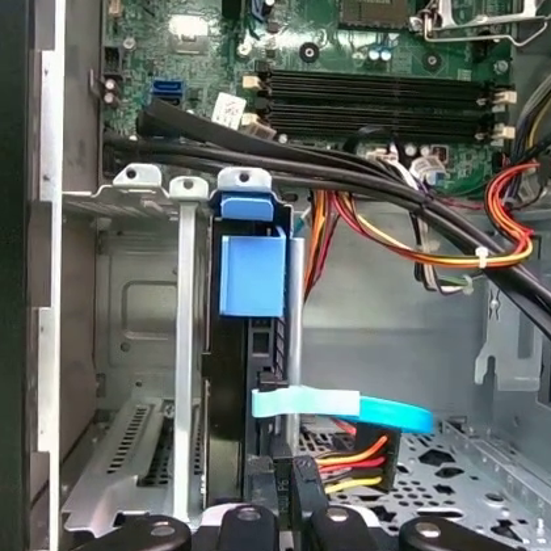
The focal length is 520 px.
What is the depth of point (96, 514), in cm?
17.9
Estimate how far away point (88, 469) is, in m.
0.217
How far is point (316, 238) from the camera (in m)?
0.253
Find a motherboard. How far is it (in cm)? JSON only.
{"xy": [291, 45], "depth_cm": 30.5}
